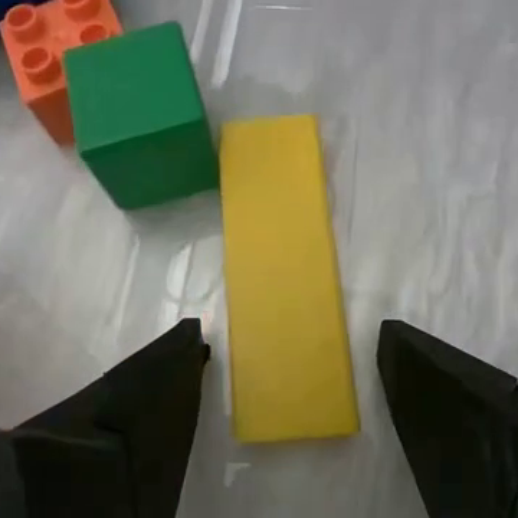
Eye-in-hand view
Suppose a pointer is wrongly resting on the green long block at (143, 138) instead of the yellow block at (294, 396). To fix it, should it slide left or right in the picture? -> Right
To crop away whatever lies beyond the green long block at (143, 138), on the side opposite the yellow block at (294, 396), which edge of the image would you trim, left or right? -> Left
